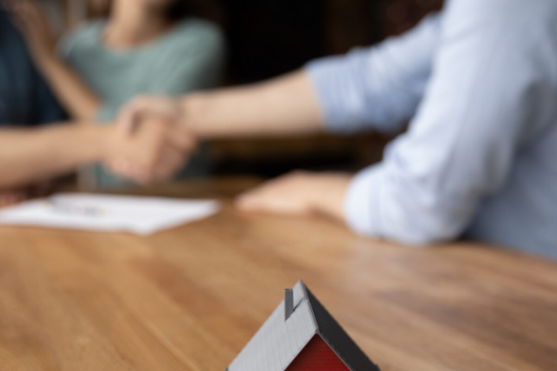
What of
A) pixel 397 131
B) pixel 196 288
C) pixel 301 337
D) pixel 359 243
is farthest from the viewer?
pixel 397 131

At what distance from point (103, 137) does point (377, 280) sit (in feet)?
2.88

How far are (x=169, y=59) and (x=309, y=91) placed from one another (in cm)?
82

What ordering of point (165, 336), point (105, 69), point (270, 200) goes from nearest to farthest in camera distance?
point (165, 336) < point (270, 200) < point (105, 69)

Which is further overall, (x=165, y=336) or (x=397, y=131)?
(x=397, y=131)

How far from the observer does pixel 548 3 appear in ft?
3.94

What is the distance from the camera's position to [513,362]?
77 cm

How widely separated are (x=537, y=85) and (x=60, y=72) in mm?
1395

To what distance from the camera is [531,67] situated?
47.0 inches

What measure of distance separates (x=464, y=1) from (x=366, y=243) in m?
0.35

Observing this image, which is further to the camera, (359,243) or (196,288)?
(359,243)

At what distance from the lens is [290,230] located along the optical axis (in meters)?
1.41

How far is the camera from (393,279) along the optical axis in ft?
3.54

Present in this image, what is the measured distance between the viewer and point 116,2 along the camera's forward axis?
2.80 m

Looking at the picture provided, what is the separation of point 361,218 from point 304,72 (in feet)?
1.96

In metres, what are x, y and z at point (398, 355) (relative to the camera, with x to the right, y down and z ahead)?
(0.10, 0.15, 0.79)

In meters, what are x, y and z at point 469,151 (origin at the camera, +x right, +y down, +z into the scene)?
(0.24, -0.04, 1.20)

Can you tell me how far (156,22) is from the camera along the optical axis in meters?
2.70

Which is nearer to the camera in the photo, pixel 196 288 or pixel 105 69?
pixel 196 288

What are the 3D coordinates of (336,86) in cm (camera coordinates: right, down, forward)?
(11, -19, 180)

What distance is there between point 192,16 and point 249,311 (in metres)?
1.98

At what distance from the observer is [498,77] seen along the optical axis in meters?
1.19

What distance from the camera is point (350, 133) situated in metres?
7.16
